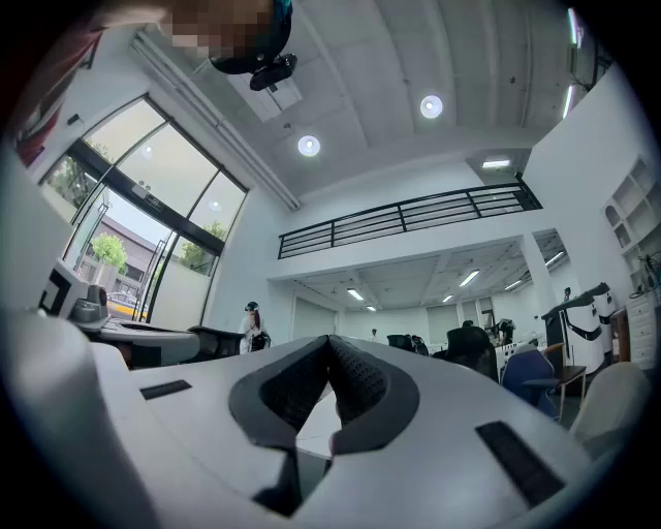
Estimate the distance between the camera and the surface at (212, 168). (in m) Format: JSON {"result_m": 2.71}
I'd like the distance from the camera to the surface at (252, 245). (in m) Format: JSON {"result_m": 3.21}
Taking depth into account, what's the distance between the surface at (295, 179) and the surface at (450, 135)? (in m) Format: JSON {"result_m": 4.77}
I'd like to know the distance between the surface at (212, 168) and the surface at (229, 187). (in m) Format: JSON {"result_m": 0.61}
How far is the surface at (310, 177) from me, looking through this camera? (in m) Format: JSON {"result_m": 4.48}
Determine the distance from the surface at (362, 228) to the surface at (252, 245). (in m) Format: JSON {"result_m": 2.40}
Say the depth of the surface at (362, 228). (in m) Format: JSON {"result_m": 3.14}
